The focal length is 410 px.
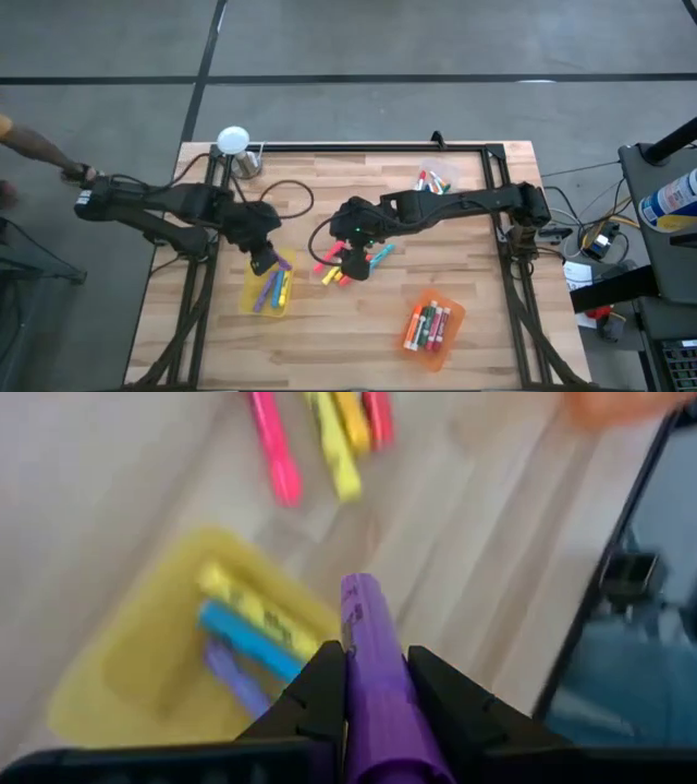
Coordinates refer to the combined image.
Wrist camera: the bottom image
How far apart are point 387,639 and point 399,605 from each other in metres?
0.228

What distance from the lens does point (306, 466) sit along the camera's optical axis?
0.292 m

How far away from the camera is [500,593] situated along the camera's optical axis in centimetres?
37.4

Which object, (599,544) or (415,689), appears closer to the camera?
(415,689)

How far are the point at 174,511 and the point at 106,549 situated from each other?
0.153ft

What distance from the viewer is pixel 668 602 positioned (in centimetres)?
155.2

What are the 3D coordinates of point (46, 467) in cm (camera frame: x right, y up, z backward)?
(-17.3, 6.9, -23.0)

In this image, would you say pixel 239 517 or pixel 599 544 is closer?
pixel 239 517

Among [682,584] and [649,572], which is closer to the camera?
[649,572]

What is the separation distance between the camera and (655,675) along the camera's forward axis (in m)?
0.672

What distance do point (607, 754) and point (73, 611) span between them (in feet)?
0.908

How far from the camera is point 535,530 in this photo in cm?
38.6

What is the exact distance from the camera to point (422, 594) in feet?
1.114

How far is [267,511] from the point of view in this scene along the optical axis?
0.284 metres

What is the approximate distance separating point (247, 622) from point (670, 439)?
0.510 meters

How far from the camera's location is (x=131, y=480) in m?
0.248

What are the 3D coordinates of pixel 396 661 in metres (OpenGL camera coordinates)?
(0.011, -0.017, -0.095)
